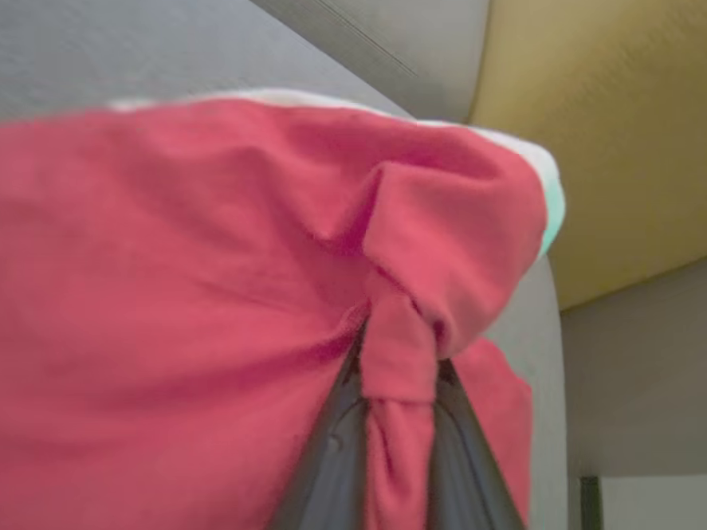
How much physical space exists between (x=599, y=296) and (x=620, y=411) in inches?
6.64

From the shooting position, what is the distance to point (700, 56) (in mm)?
293

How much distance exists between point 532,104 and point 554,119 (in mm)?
31

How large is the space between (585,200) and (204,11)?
0.39 metres

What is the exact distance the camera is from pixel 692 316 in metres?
0.44

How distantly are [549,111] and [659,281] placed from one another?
0.30 m

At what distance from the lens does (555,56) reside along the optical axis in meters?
0.39

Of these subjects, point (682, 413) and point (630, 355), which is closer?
point (682, 413)

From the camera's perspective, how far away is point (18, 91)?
17.3 cm

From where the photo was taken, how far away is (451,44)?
1.594 ft

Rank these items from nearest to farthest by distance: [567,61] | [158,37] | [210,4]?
1. [158,37]
2. [210,4]
3. [567,61]

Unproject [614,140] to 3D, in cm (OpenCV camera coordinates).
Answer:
(25.1, -12.1, 36.1)

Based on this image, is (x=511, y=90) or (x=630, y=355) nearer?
(x=511, y=90)

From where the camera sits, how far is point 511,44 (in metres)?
0.48

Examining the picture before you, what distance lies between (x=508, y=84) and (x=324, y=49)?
206mm

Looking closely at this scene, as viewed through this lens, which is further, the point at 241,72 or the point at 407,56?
the point at 407,56

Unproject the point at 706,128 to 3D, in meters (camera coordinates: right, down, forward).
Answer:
(0.316, -0.124, 0.324)

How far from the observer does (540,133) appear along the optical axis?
39.3 cm

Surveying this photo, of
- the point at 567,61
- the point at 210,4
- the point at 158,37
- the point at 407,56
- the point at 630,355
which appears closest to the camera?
the point at 158,37

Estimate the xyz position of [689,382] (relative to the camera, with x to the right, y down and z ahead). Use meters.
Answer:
(0.403, 0.140, 0.419)

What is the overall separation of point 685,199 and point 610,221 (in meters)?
0.07

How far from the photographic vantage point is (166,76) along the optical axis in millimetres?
217

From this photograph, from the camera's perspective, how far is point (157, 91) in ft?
0.68
